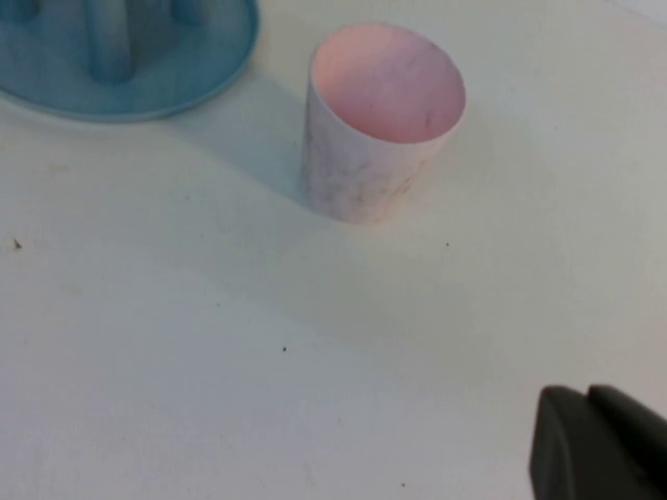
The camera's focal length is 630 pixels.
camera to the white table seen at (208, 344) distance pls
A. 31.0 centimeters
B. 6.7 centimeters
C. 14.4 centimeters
A.
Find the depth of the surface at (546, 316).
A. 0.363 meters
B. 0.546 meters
A.
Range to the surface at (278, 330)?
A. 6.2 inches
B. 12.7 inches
B.
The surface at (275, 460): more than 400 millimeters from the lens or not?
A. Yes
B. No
B.
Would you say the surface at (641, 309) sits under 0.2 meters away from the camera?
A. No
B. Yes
A.
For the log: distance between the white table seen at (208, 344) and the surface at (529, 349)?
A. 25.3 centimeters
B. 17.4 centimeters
B.
